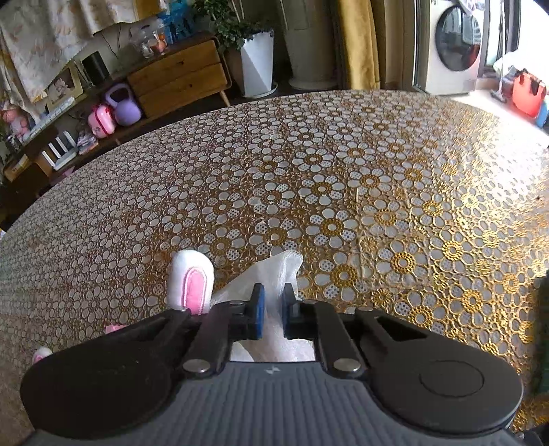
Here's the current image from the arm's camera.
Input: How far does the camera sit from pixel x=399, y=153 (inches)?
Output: 9.9 in
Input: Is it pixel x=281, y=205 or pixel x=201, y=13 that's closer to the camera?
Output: pixel x=281, y=205
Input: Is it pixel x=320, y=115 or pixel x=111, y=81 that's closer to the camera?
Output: pixel x=320, y=115
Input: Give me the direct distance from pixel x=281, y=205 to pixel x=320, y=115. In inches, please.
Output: 6.5 in
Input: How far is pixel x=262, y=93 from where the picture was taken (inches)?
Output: 55.2 in
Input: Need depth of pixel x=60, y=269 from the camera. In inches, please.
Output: 9.9 in
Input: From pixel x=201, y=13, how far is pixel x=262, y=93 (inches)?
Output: 25.2 in
